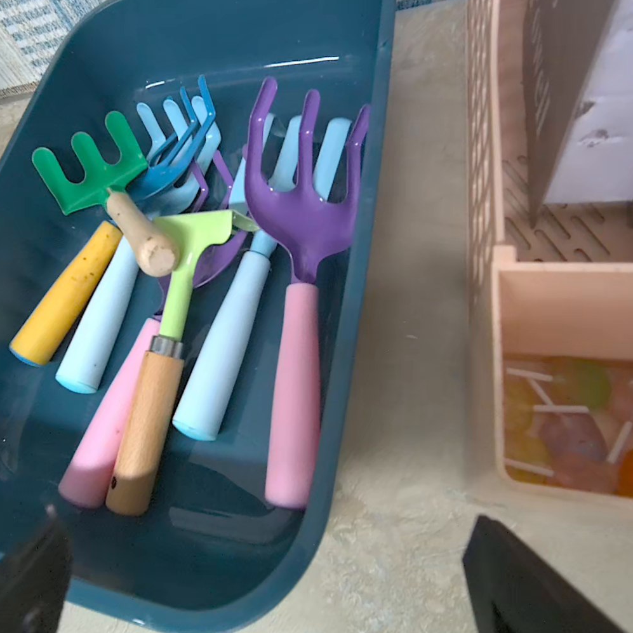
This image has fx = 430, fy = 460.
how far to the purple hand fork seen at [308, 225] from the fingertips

The purple hand fork seen at [308, 225] is 18.3 cm away.

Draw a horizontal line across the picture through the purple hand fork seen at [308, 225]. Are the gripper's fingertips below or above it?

The gripper's fingertips appear below the purple hand fork seen at [308, 225] in the picture.

